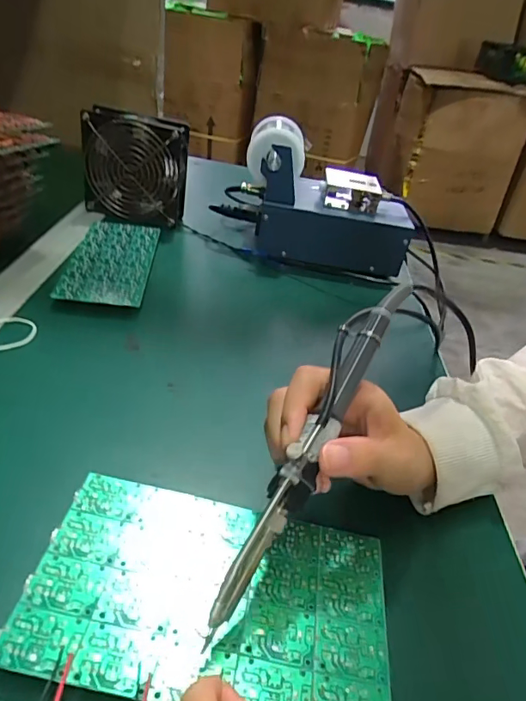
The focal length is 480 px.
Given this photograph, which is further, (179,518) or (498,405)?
(498,405)

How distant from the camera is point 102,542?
0.253m

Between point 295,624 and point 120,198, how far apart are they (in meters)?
0.525

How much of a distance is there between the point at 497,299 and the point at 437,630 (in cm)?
216.2

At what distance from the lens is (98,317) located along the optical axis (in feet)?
1.418

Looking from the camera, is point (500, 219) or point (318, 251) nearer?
point (318, 251)

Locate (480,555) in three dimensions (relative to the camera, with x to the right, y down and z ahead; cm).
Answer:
(13.7, 12.9, 30.2)

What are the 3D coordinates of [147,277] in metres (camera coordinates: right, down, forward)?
(-0.117, -0.074, 0.485)

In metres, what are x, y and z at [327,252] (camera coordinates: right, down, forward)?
(0.076, -0.117, 0.569)

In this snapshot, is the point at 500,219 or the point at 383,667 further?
the point at 500,219

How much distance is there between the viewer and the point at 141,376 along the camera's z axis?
0.408 metres

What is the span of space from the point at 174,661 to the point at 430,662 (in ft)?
0.436

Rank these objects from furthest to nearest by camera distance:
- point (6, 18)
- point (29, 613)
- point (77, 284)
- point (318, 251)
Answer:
point (6, 18) → point (318, 251) → point (77, 284) → point (29, 613)

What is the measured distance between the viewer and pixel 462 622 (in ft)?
0.886

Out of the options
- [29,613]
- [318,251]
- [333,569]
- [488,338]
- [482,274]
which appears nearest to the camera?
[29,613]

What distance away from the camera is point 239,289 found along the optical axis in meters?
0.518

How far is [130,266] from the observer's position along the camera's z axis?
493 millimetres

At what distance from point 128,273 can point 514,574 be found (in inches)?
16.05

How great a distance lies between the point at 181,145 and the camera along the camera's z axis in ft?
1.868

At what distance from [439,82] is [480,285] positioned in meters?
0.893

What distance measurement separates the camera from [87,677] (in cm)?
20.4

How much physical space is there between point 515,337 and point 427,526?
1896 mm

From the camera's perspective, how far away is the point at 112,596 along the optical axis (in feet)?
0.760
